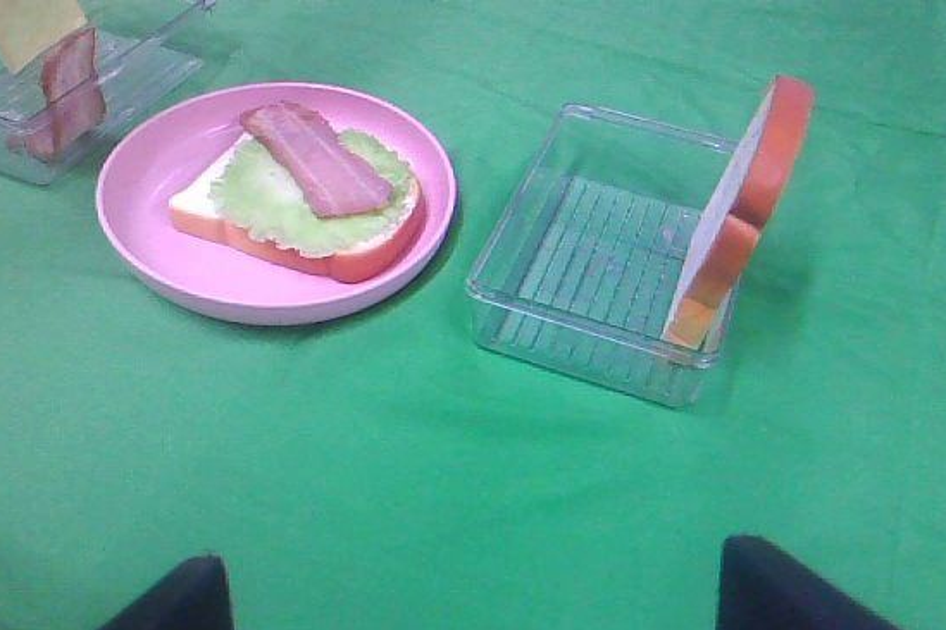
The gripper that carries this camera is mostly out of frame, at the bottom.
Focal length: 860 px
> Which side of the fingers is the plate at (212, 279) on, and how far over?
left by 13.4 centimetres
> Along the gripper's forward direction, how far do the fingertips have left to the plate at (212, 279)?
37.9 centimetres
